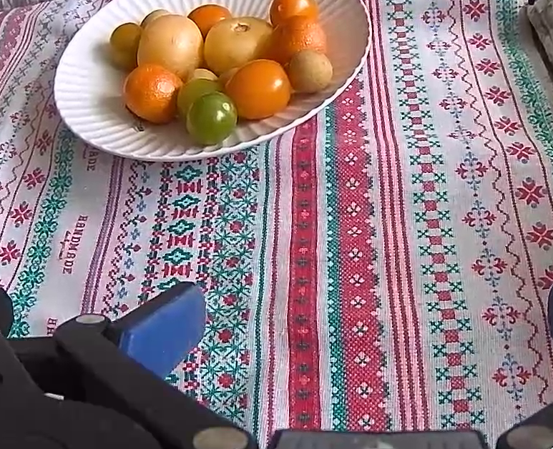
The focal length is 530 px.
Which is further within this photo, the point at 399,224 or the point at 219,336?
the point at 399,224

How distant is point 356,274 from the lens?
10.34 inches

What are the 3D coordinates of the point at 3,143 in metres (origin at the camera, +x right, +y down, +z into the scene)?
(-0.200, -0.052, 0.347)

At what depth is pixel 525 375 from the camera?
0.22 metres

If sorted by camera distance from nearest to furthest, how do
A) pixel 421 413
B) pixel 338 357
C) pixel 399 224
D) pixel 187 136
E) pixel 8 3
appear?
1. pixel 421 413
2. pixel 338 357
3. pixel 399 224
4. pixel 187 136
5. pixel 8 3

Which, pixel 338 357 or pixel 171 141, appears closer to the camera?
pixel 338 357

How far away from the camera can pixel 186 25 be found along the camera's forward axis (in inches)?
12.76

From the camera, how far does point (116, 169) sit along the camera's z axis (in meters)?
0.32

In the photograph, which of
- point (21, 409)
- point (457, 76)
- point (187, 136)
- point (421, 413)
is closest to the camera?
point (21, 409)

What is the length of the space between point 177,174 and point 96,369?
0.791 ft

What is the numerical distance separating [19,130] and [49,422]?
1.146 ft

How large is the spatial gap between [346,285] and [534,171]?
12.4 cm

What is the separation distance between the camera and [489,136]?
29.6 cm

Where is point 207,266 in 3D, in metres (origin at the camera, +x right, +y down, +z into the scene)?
(-0.037, 0.022, 0.281)

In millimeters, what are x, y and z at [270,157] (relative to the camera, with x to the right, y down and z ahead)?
(-3, -38, 303)

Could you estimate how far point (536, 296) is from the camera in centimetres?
23.5

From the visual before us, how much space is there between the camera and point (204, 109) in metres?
0.27

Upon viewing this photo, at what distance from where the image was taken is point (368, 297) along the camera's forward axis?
25.2 centimetres

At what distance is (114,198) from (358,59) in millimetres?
168

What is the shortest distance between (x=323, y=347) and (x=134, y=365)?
6.75 inches

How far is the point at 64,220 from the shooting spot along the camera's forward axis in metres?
0.31

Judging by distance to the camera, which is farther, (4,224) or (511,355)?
(4,224)

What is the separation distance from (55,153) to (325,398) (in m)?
0.24
